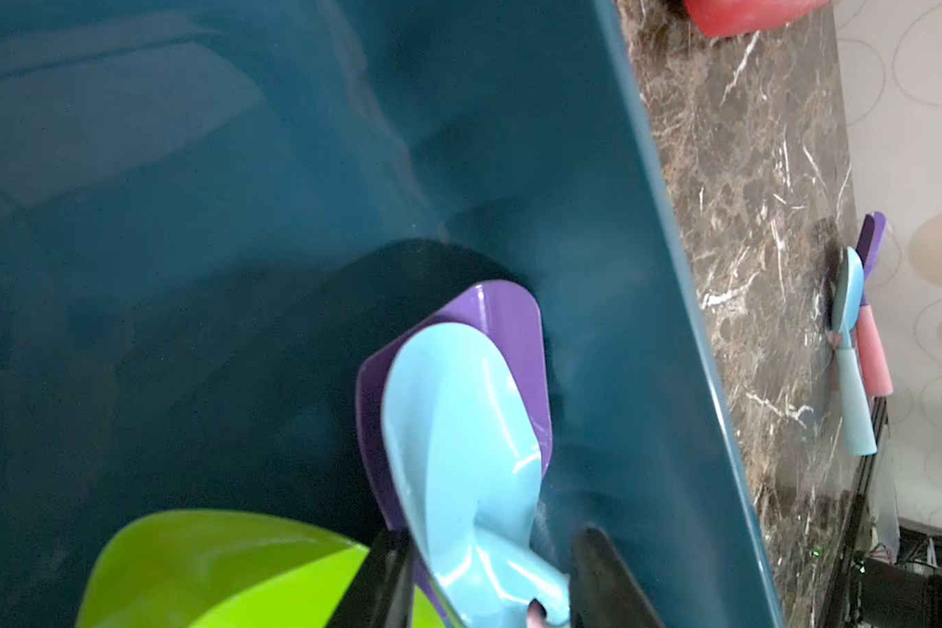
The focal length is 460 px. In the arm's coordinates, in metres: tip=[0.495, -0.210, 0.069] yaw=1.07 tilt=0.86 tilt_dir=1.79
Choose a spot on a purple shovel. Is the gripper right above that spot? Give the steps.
Purple shovel: pixel (506, 310)
Where the gripper would land: (452, 528)
Offset right in the picture ≈ 0.027 m
Offset up in the picture ≈ 0.047 m
Picture right, in the arm's axes = (cos(yaw), sin(yaw)) = (cos(1.07), sin(1.07)) = (0.480, 0.877)
Picture up, in the arm's axes = (-sin(yaw), cos(yaw)) = (-0.877, 0.480)
Move = offset right · picture right + offset up · picture up = 0.027 · (0.480, 0.877) + 0.047 · (-0.877, 0.480) = (-0.028, 0.046) m
New position = tip + move = (0.495, -0.210) + (-0.028, 0.046) = (0.467, -0.164) m
Distance to move = √((-0.028)² + 0.046²) = 0.054 m
Lined up (within 0.02 m)? 0.054 ≥ 0.02, so no
